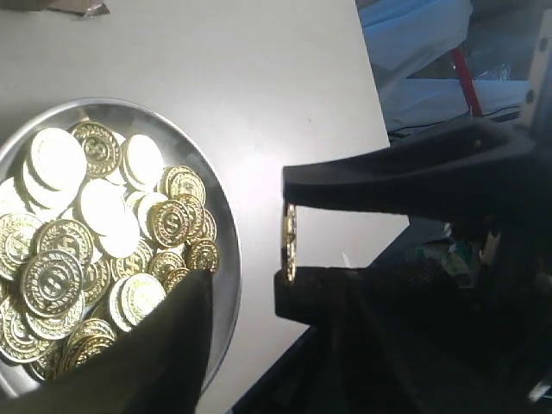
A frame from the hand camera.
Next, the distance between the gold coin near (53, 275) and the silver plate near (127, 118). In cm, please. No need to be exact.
Roughly 11 cm
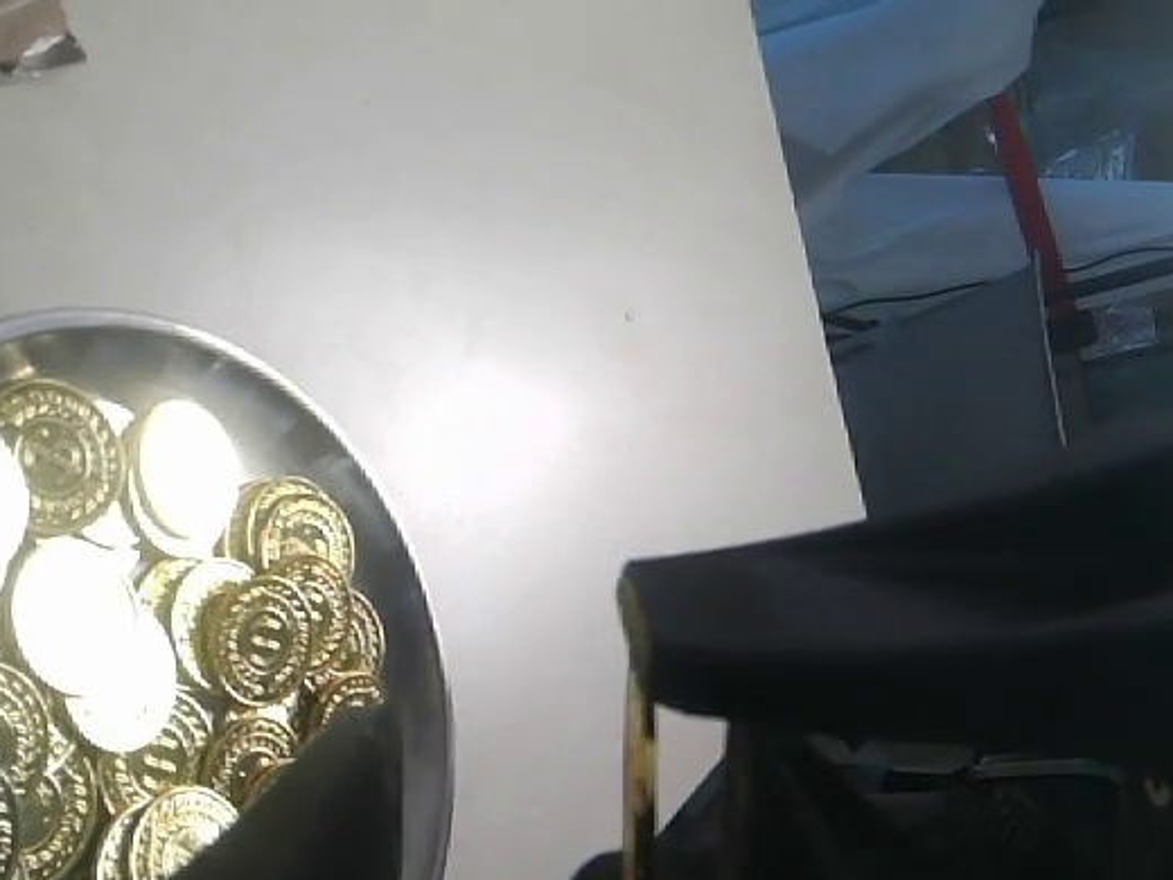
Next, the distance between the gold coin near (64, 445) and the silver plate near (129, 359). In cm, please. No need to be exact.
Roughly 3 cm
